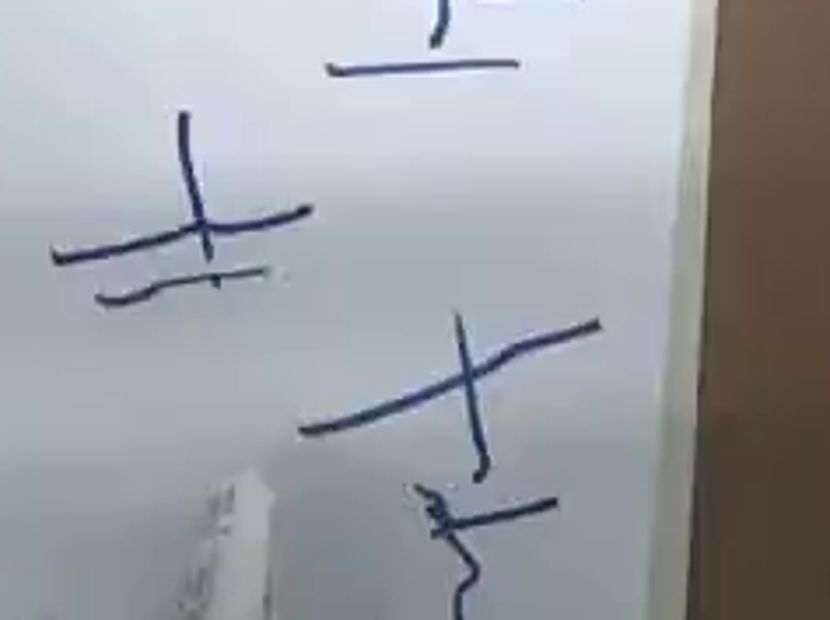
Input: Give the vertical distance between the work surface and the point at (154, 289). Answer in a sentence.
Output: It's 0.0cm up.
